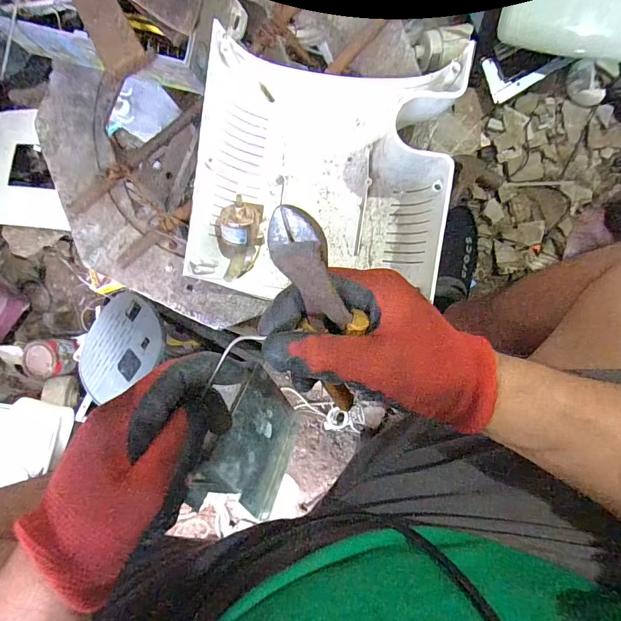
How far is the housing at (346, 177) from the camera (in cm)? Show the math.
Endpoints: (197, 162), (454, 162)
Physical size ≈ 23.3 cm
Size in the image = 454 - 197 = 257 px
Focal length ≈ 390 px
Distance from the camera = focal length · physical size / size in the image = 390 · 23.3 / 257 = 35.4 cm
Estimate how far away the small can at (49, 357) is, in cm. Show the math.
Endpoints: (22, 361), (77, 361)
Physical size ≈ 10.6 cm
Size in the image = 77 - 22 = 55 px
Distance from the camera = focal length · physical size / size in the image = 390 · 10.6 / 55 = 75.2 cm
